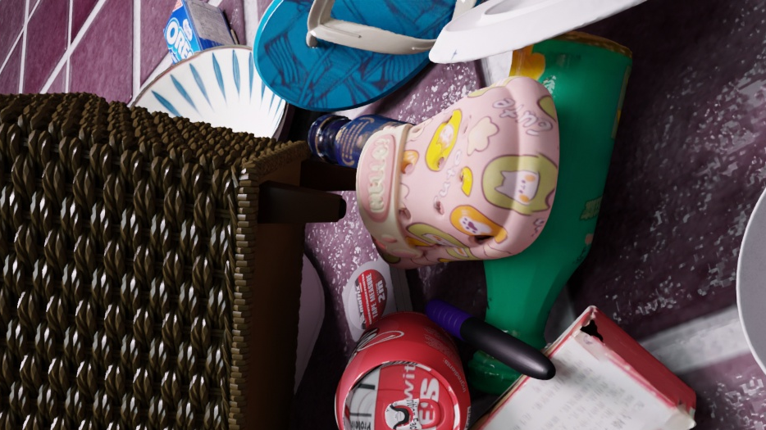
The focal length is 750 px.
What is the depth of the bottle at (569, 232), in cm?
44.7
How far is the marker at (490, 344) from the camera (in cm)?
42.0
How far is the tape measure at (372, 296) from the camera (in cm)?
58.5
